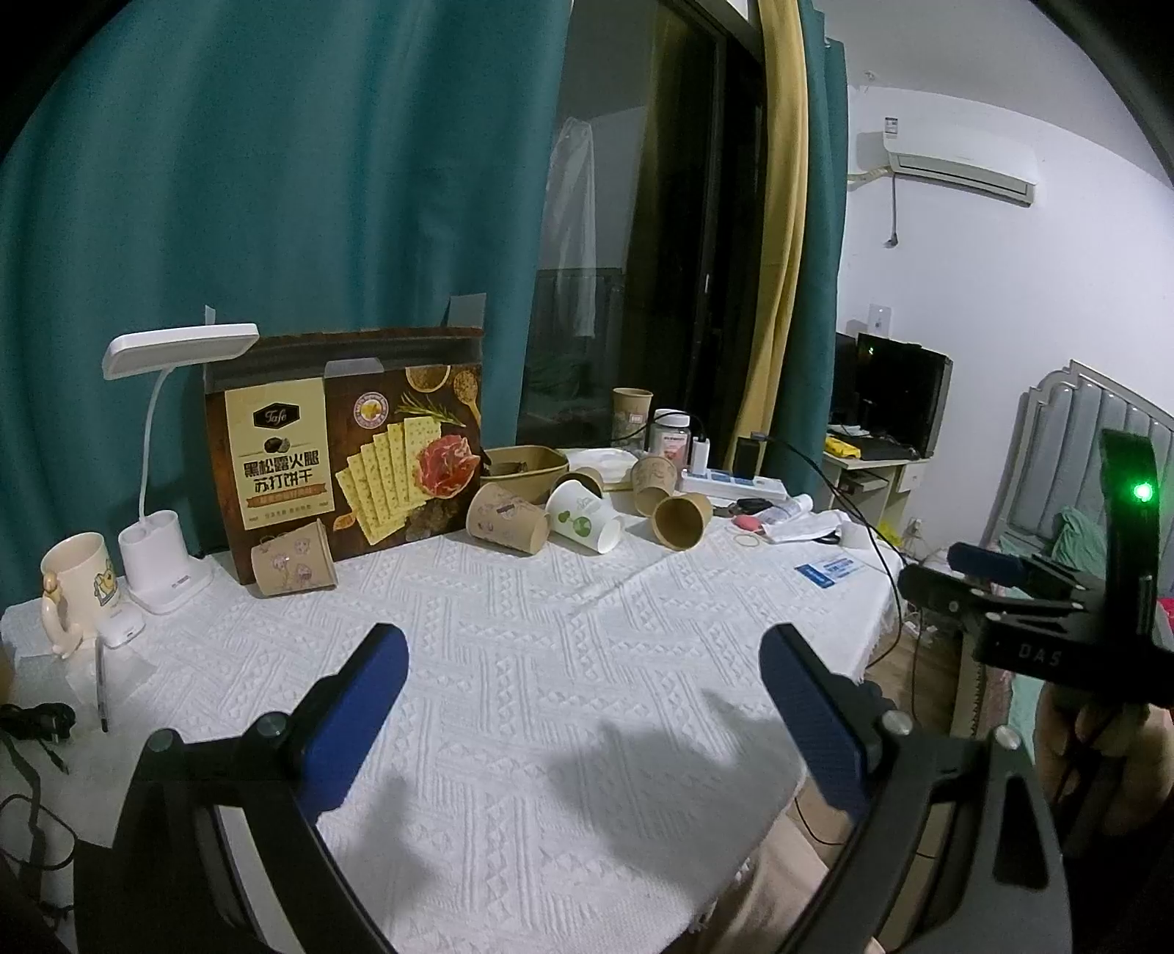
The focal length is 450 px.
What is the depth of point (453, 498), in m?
0.568
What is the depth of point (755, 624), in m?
0.444
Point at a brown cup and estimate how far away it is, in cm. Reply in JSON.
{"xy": [508, 518], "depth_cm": 52.7}
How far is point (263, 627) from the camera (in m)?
0.350
